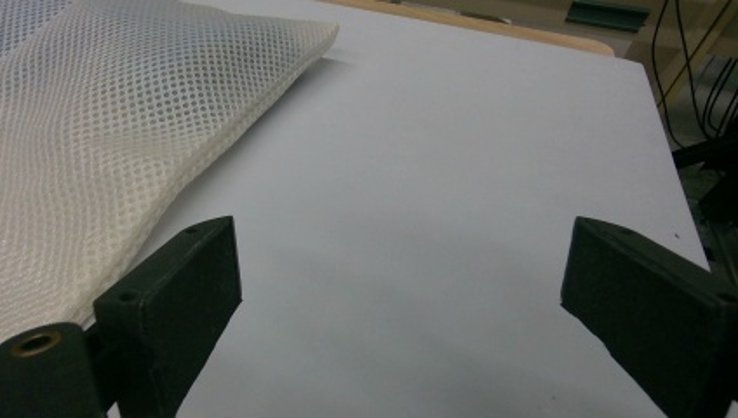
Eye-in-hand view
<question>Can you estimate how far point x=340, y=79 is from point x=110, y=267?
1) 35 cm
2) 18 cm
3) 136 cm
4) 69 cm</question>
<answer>2</answer>
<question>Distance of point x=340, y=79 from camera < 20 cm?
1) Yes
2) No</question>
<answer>2</answer>
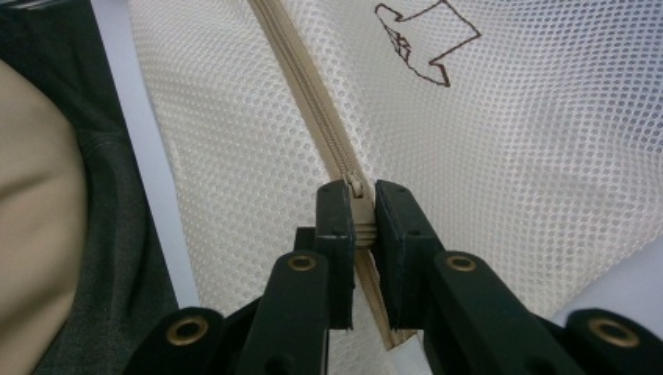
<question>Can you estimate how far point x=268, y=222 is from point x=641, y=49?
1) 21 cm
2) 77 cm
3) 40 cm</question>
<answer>1</answer>
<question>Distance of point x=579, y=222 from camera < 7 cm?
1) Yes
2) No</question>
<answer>2</answer>
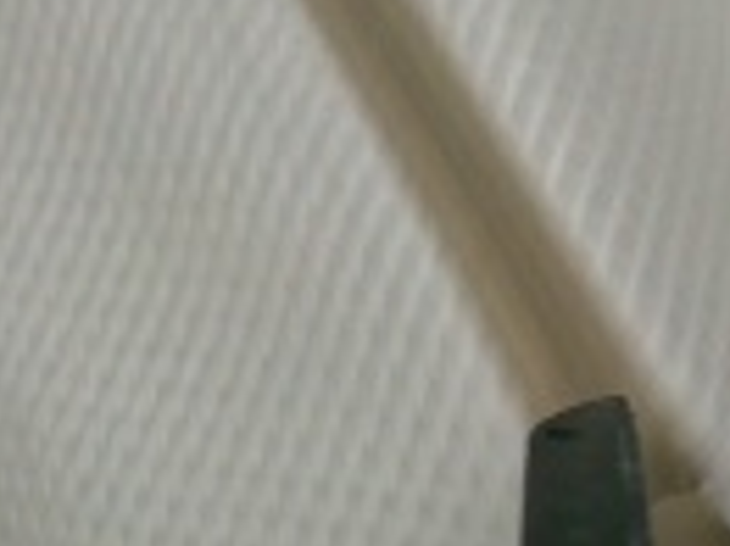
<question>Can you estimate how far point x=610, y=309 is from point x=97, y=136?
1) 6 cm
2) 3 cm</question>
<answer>1</answer>
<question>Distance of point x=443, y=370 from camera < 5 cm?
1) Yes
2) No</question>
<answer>2</answer>
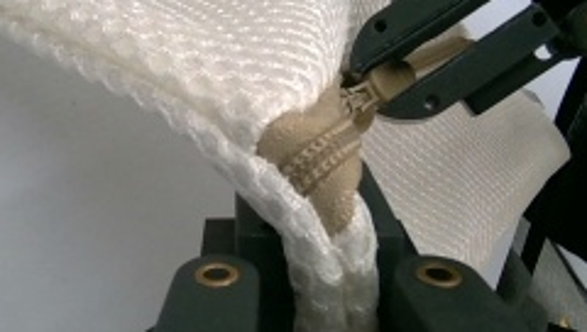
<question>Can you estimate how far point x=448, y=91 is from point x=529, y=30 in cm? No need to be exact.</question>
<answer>2 cm</answer>
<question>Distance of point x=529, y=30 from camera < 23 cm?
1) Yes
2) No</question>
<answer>1</answer>
